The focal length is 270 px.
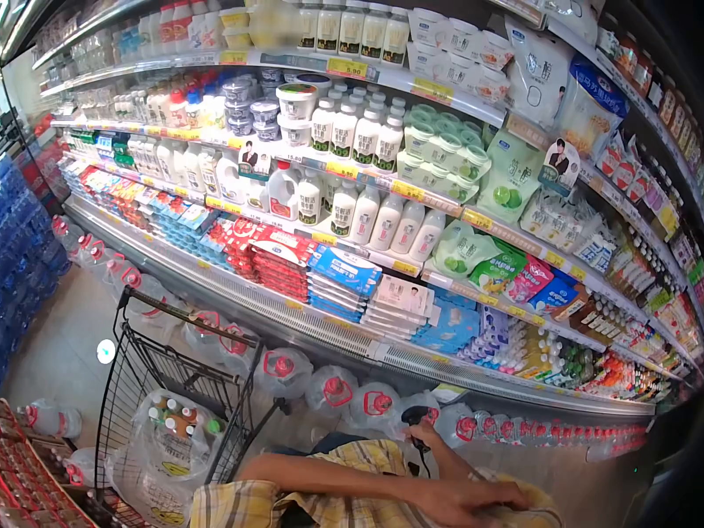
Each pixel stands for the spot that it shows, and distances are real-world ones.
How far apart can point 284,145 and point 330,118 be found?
6.38 inches

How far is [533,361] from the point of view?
1075 mm

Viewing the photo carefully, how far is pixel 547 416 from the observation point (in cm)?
112.4

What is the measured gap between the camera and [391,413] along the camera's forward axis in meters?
1.063

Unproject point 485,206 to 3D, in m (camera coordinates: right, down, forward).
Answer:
(0.379, -0.157, 0.685)

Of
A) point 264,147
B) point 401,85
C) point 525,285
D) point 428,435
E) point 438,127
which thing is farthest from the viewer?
point 525,285

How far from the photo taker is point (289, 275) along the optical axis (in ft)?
3.512

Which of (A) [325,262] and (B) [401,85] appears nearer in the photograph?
(B) [401,85]

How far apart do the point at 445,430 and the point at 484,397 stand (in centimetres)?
24.8

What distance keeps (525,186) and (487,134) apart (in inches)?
6.86

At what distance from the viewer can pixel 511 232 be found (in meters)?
0.688

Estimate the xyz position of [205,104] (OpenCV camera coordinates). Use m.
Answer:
(-0.454, -0.513, 0.661)

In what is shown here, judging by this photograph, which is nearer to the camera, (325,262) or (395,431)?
(325,262)

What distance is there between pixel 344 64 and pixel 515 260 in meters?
0.812

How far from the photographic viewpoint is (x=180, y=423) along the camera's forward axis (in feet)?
2.386

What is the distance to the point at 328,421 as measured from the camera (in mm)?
1215

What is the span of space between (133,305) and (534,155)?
194.5 centimetres

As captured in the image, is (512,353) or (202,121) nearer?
(202,121)

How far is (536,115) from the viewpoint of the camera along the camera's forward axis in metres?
0.440

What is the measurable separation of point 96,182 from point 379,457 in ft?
6.105

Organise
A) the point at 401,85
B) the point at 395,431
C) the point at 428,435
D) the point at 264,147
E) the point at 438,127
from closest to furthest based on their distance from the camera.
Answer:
the point at 401,85 < the point at 428,435 < the point at 438,127 < the point at 264,147 < the point at 395,431

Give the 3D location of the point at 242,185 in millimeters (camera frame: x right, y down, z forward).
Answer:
(-399, -291, 908)

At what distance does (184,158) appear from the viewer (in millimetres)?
854
